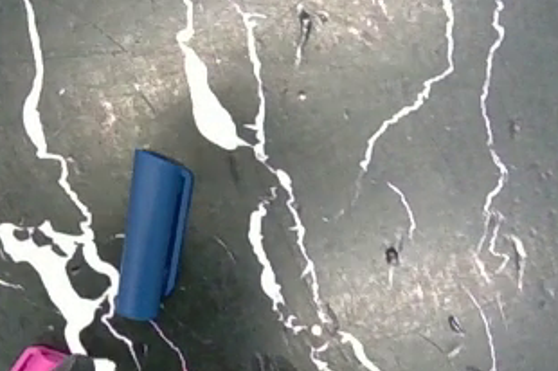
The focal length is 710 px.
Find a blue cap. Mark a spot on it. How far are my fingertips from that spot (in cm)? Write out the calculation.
Where the fingertips would meet: pixel (169, 367), depth ≈ 14.9 cm
Blue cap: pixel (161, 182), depth ≈ 17.1 cm
Forward = object depth - fingertip depth = 17.1 - 14.9 = 2.2 cm
Right of the fingertips ≈ -0.3 cm
Down from the fingertips ≈ -4.2 cm
Distance = √(forward² + right² + down²) = √(2.2² + (-0.3)² + (-4.2)²) = 4.8 cm
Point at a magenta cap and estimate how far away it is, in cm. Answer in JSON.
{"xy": [36, 357], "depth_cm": 18.6}
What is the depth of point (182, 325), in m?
0.190
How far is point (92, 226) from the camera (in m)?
0.184
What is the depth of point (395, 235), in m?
0.183
